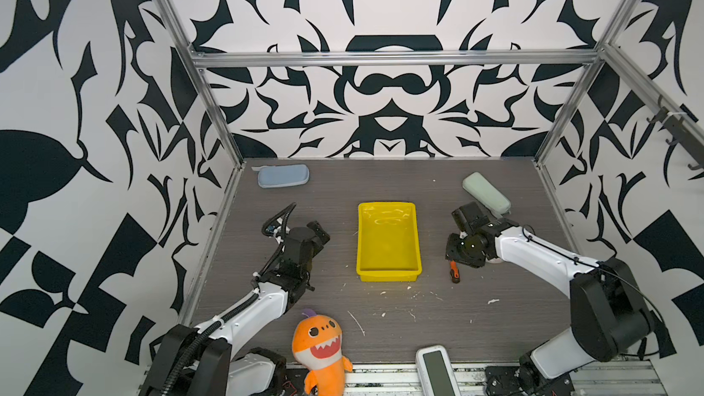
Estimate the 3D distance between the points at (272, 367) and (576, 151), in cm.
109.5
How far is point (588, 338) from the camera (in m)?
0.47
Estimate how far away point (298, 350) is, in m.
0.73
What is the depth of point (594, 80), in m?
0.99
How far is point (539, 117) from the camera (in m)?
1.15
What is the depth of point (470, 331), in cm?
84.1
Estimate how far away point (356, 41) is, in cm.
93.4
